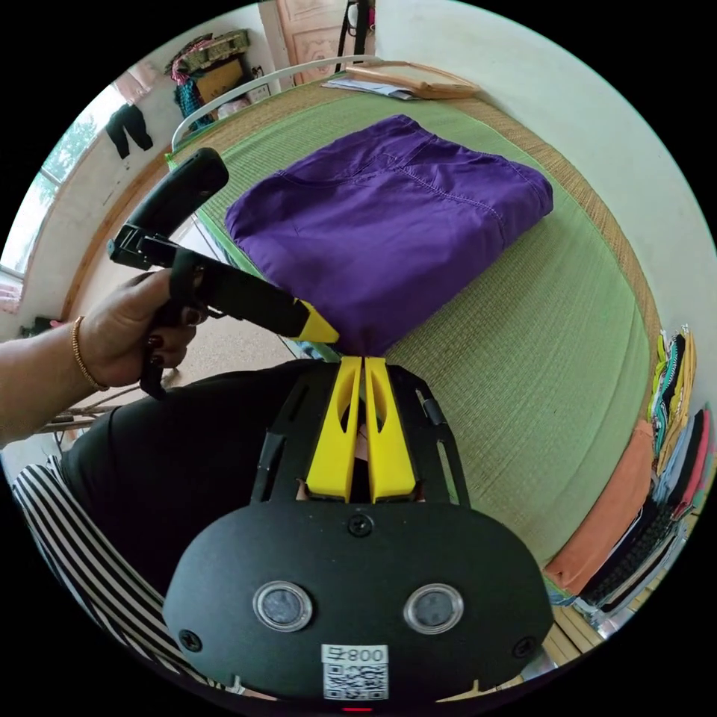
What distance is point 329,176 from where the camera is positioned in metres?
0.31

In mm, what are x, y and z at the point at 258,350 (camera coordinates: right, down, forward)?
(-568, -79, 1069)

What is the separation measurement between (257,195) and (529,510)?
0.79 metres

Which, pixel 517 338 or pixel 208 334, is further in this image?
pixel 208 334

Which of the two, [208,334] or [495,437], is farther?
[208,334]

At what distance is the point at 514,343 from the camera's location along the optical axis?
1.061ft

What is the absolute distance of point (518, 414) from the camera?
305mm

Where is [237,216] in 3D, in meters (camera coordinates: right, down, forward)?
(-0.234, -0.276, 0.296)

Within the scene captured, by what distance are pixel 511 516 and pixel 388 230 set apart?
1.788 ft

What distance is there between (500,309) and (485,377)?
0.13 meters

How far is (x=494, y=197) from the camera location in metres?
0.26

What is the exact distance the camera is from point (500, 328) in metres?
0.33

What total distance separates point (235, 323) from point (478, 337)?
1.22 meters

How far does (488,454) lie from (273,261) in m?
0.47

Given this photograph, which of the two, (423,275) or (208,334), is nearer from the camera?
(423,275)

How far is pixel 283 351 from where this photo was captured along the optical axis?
41.71 inches

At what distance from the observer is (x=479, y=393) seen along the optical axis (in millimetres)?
311

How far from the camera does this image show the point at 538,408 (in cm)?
30.5

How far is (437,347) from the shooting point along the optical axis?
0.32 m

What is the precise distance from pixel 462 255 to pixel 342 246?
0.578 ft

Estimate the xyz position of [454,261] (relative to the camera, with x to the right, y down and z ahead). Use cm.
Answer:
(12.6, -14.3, 25.6)
